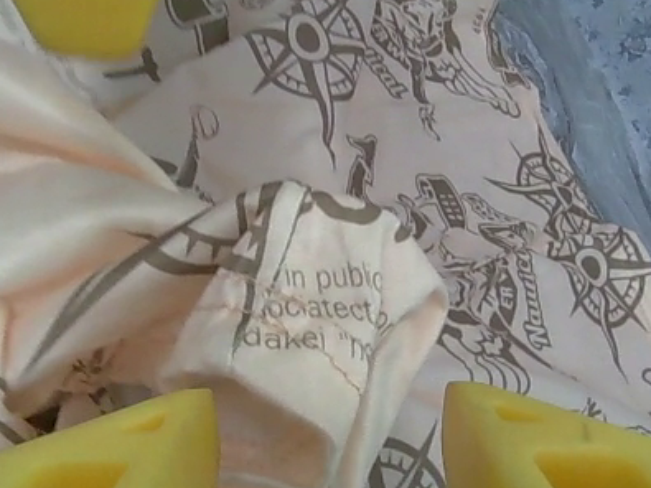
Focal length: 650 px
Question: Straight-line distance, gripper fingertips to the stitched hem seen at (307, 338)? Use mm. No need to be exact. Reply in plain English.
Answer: Approximately 23 mm.

